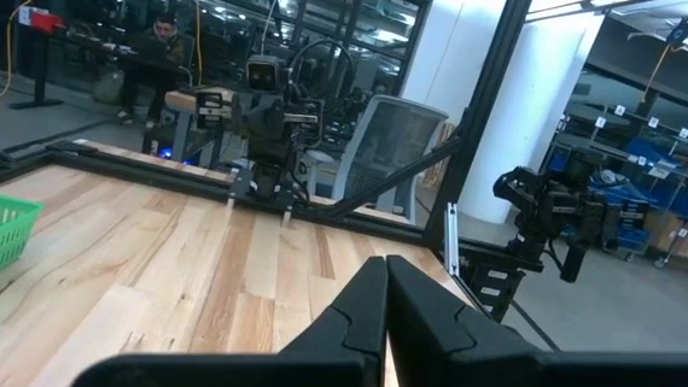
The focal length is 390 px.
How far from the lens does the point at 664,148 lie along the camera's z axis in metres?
3.986

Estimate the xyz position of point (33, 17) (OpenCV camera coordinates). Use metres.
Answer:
(-2.913, -1.652, 3.711)

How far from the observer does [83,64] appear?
3955 millimetres

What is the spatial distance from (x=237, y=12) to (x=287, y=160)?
3593 millimetres

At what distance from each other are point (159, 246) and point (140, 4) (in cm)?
407.9

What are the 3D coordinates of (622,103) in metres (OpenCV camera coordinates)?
(2.878, -0.937, 3.953)

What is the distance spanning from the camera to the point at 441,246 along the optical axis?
80.3cm

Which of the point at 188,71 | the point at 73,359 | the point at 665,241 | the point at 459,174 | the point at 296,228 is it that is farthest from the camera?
the point at 665,241

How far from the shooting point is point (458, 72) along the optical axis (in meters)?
3.944

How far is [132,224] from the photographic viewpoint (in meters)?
0.556

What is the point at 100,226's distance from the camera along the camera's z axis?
528 mm

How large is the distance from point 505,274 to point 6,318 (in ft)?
2.702

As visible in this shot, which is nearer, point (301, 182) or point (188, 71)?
point (301, 182)

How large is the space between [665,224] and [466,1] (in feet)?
10.636

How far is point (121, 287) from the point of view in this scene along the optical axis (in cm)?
41.8

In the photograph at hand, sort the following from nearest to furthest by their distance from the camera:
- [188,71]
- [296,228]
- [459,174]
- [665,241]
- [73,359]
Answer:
[73,359]
[296,228]
[459,174]
[188,71]
[665,241]

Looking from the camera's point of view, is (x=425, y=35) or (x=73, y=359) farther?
(x=425, y=35)

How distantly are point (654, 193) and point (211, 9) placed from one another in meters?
4.957

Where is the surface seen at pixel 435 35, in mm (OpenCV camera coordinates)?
(915, -1586, 3907)

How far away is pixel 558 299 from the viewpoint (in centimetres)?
295.4

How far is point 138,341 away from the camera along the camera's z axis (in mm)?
352

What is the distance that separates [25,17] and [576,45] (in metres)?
5.101

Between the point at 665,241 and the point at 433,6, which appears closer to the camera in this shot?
the point at 433,6
